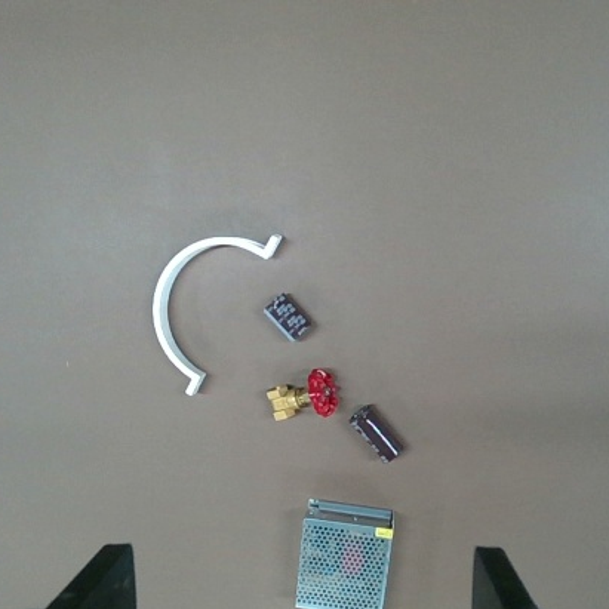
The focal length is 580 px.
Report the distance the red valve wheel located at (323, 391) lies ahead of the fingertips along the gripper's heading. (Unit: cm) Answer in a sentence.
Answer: The along-axis distance from the fingertips to the red valve wheel located at (323, 391) works out to 43.7 centimeters.
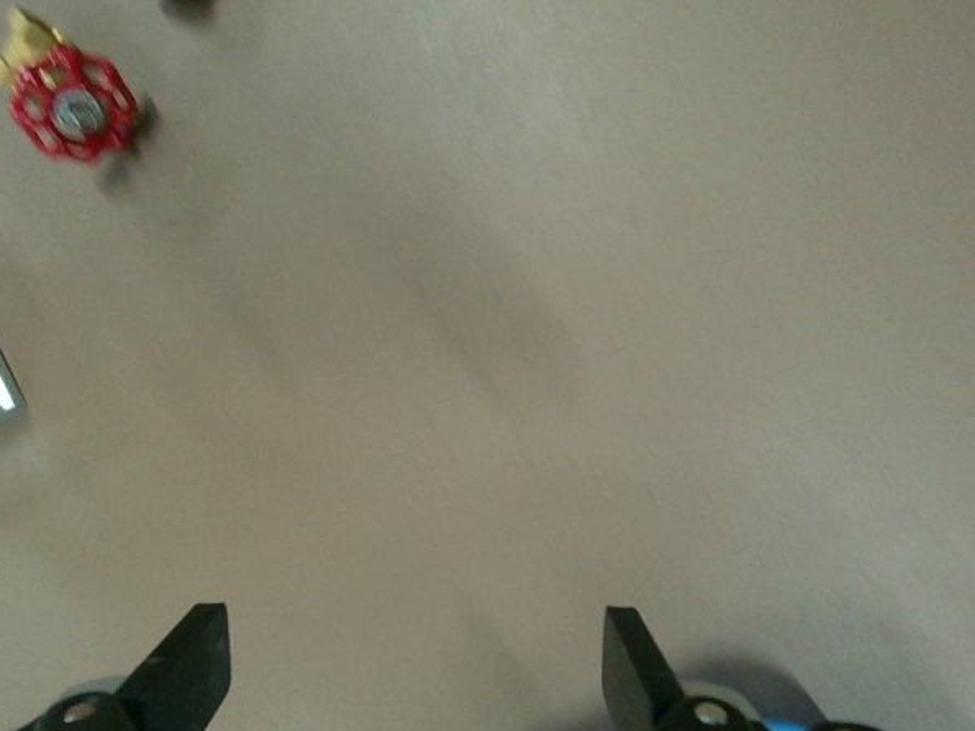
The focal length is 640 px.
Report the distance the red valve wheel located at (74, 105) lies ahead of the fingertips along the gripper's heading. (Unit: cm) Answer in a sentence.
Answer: The along-axis distance from the fingertips to the red valve wheel located at (74, 105) works out to 13.0 centimeters.
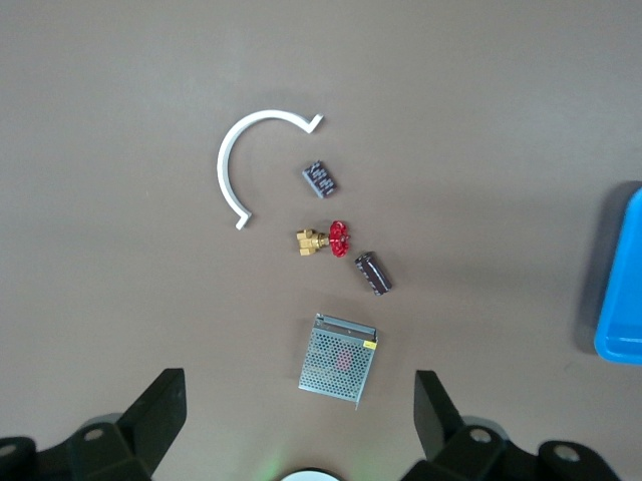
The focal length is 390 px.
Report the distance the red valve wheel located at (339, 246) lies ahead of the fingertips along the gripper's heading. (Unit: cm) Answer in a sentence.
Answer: The along-axis distance from the fingertips to the red valve wheel located at (339, 246) works out to 38.4 centimeters.
